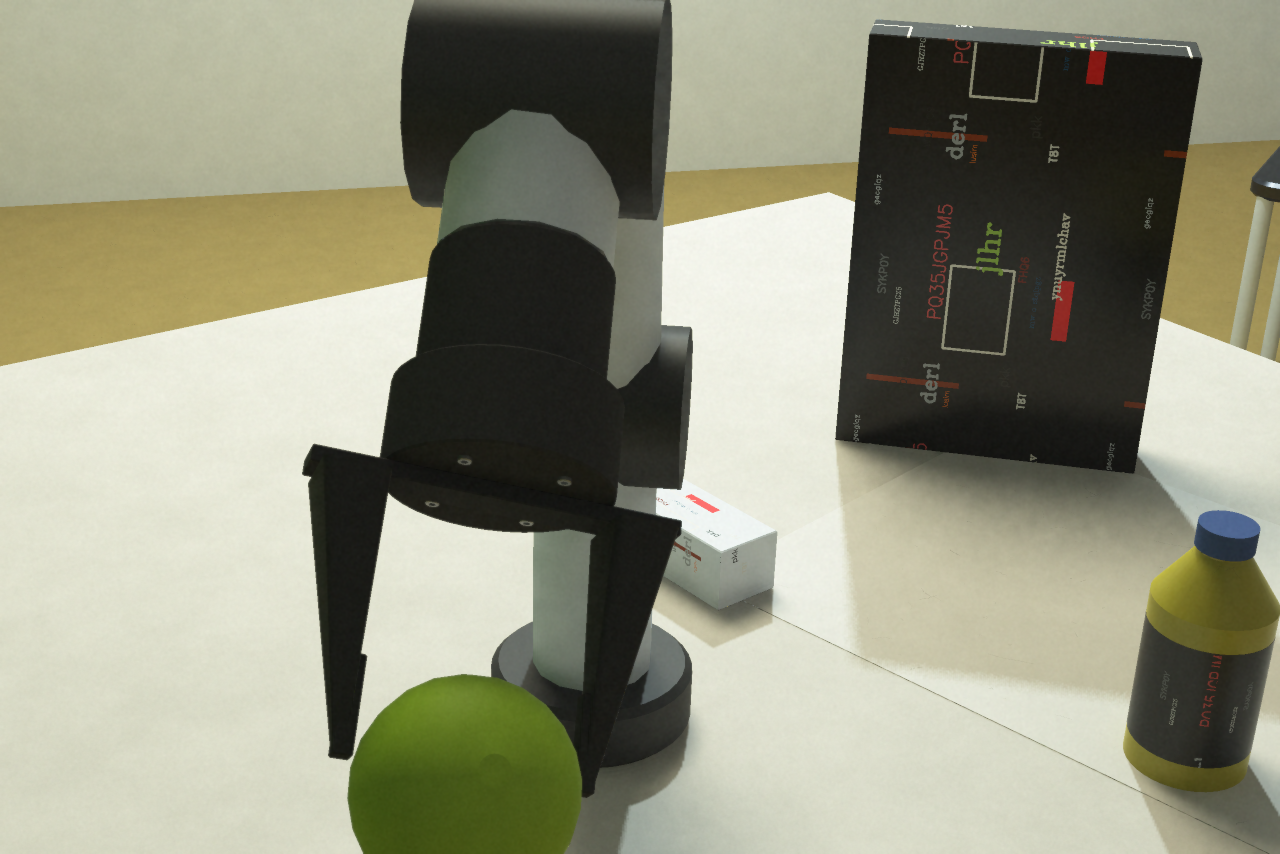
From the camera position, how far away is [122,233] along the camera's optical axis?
3811 millimetres

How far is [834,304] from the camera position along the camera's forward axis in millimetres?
1538

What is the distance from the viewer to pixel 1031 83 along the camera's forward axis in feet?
3.764

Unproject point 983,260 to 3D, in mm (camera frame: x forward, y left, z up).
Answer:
(1203, -236, 115)

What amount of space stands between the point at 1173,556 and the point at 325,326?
70.8 cm

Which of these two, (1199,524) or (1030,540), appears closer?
(1199,524)

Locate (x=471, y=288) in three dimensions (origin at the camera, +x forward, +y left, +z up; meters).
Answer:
(0.583, 0.056, 0.046)

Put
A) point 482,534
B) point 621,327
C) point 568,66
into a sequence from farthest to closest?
point 482,534, point 621,327, point 568,66

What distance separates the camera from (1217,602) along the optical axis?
2.842 ft

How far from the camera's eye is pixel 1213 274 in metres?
3.775

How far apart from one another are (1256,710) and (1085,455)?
0.371 m

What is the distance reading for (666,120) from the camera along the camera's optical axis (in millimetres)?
671

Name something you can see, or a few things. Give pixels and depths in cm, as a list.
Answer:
- box (1012, 240): 119.3 cm

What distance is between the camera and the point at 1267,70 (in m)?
4.704

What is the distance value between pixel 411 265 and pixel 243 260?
1.159 ft

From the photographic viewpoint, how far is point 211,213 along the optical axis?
12.973 feet

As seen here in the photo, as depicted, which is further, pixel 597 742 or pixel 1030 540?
pixel 1030 540
